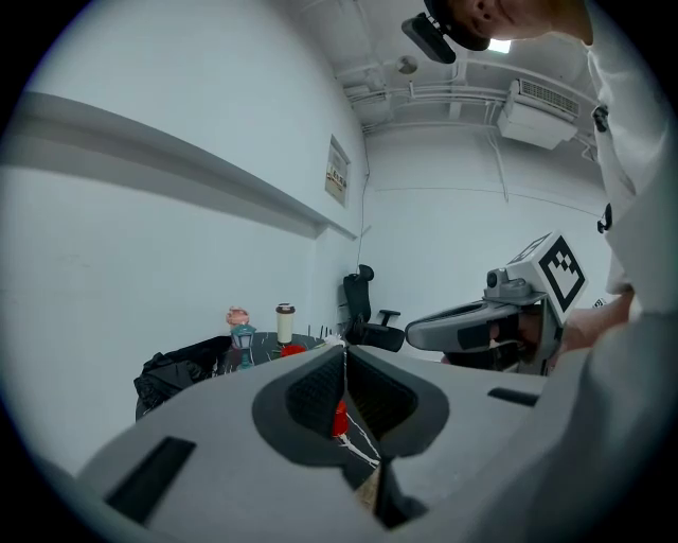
1. How far is the spot at (244, 198) from me, looking through this camera? Answer in a sentence.
The range from the camera to the spot at (244, 198) is 72.1 cm.
2. What distance separates the spot at (385, 343) from the spot at (469, 250)? Answer in a sentence.
The real-world distance between the spot at (385, 343) and the spot at (469, 250) is approximately 132.9 cm.
3. Hey, which is nearer the camera, the spot at (385, 343) or the spot at (289, 127)? Answer in a sentence.
Between the spot at (385, 343) and the spot at (289, 127), the one that comes first in depth is the spot at (289, 127).
4. please estimate depth for the spot at (349, 414)
Answer in a sentence.
The camera sees the spot at (349, 414) at a depth of 34.3 cm.
5. Tell which is farther away: the spot at (485, 314) or the spot at (430, 284). Answer in a sentence.
Depth comparison of the spot at (485, 314) and the spot at (430, 284): the farther is the spot at (430, 284).
6. Camera-to-spot at (469, 250) range? Answer in a sentence.
From where the picture was taken, the spot at (469, 250) is about 146.3 cm away.
7. I'd like to know the distance between the spot at (244, 198) and the spot at (430, 284). Answer in a sentence.
The real-world distance between the spot at (244, 198) and the spot at (430, 284) is approximately 182.6 cm.
8. Quick check: how far is the spot at (289, 127) from the spot at (349, 414)? Answer in a sentence.
The spot at (349, 414) lies at a distance from the spot at (289, 127) of about 129.0 cm.
